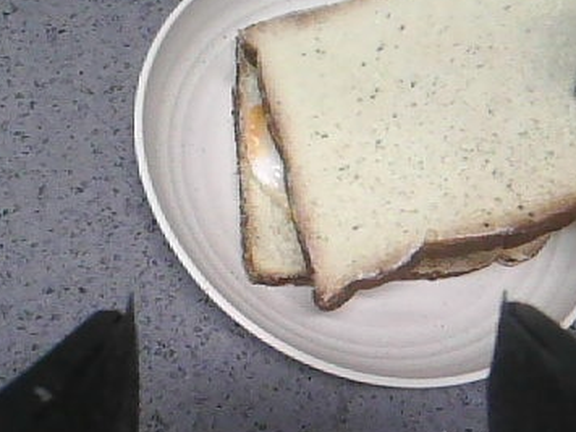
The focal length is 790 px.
1. What distance is the spot at pixel <398, 204> from the camera at? Tell me briefly.
The spot at pixel <398, 204> sits about 11 in away.
2. Work out how far the spot at pixel <127, 49> is from the camera's viewpoint. Tell me briefly.
About 13 in from the camera.
3. what depth is the spot at pixel <274, 253> at
Tell me briefly.
It's 12 in away.
4. Where along the depth axis is the spot at pixel <457, 86>, counting from the camera? Tell me briefly.
I'd estimate 11 in.
